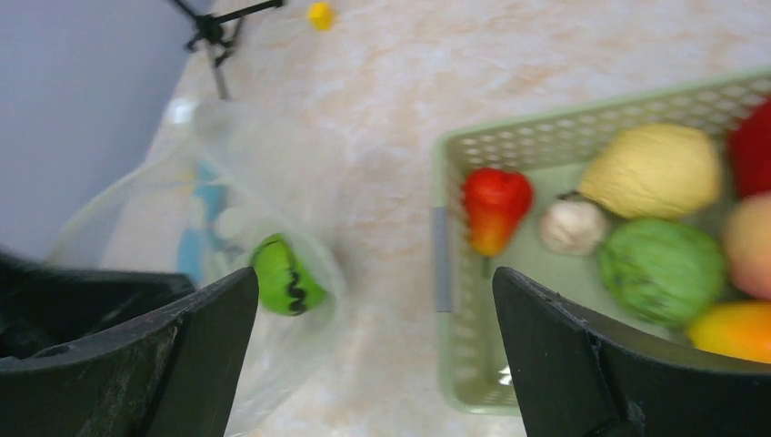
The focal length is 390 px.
Q1. The basket at 545,145 is where the green fruit at 662,263 has to end up. Which way does it move, left or right?
[A] left
[B] right
A1. [A]

Q2. Given the green fruit at 662,263, is the red fruit at 496,188 left or right of it in the image?
[A] right
[B] left
A2. [B]

Q3. Compared to the green fruit at 662,263, is the basket at 545,145 down or up on screen?
[A] up
[B] down
A3. [A]

Q4. With respect to the image's vertical axis, is the garlic bulb displaced down or up from the basket at 545,145?
[A] up
[B] down
A4. [B]

Q5. Within the camera frame, is the green fruit at 662,263 situated up or down from the red fruit at 496,188?
[A] up
[B] down
A5. [B]

Q6. Move the garlic bulb, not the camera: which way, horizontally, gets it centred in the image?
[A] left
[B] right
A6. [A]

Q7. Can you tell me if the red fruit at 496,188 is narrow enough for a gripper that opens to 0.034 m?
[A] No
[B] Yes
A7. [A]

